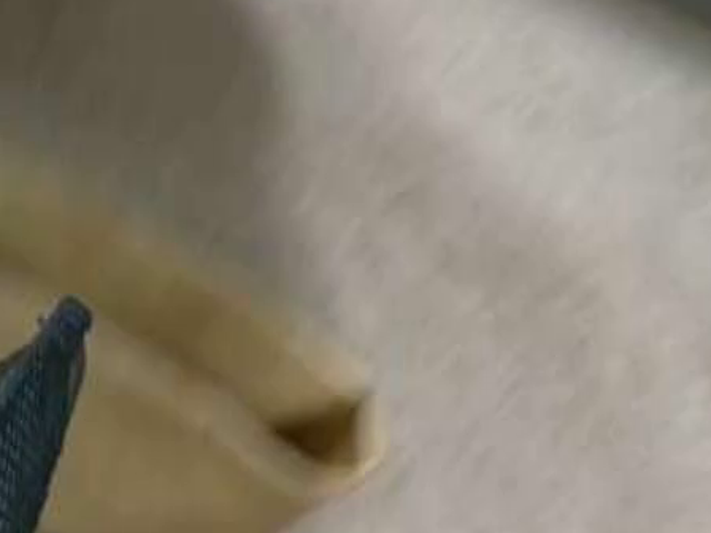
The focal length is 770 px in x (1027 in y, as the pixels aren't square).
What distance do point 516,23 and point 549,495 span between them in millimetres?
322

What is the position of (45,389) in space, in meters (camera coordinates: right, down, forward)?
(-0.043, 0.013, 0.107)

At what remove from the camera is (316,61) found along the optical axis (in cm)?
45.3

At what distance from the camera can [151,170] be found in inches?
13.96

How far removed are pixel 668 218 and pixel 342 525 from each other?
13.00 inches

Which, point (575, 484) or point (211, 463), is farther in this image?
point (575, 484)

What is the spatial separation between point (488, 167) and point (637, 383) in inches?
5.07

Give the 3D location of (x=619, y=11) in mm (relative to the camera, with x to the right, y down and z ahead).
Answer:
(228, -163, 677)

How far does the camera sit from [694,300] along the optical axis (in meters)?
0.48

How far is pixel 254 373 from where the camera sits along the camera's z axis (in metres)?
0.24

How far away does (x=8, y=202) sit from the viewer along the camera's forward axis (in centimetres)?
22.9

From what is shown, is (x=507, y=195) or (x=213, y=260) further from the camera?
(x=507, y=195)

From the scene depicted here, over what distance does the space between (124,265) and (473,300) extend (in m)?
0.21

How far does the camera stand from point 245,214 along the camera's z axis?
0.36m

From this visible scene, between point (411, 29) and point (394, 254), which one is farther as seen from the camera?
point (411, 29)

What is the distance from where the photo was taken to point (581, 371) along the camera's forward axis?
1.312 feet

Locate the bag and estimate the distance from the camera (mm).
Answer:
(127,422), 212 mm

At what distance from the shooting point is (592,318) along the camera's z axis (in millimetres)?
429
